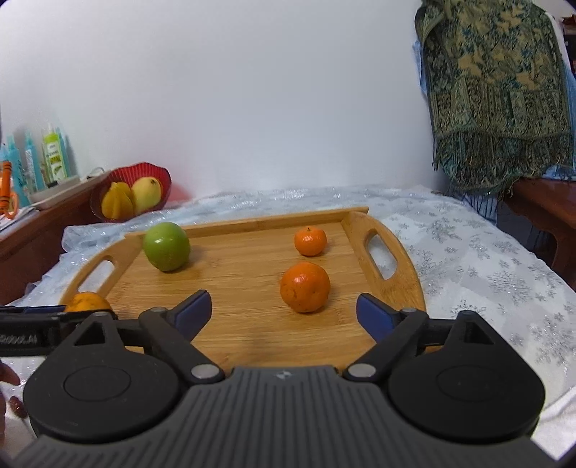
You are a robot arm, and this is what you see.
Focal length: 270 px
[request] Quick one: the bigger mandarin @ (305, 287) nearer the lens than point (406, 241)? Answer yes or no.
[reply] yes
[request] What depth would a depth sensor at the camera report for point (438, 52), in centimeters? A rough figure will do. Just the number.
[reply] 50
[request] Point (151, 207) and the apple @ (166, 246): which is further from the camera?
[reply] point (151, 207)
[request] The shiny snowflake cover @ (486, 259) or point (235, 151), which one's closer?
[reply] shiny snowflake cover @ (486, 259)
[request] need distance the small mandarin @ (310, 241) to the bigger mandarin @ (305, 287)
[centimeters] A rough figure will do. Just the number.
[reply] 9
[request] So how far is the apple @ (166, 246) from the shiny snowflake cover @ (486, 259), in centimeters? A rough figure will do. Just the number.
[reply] 39
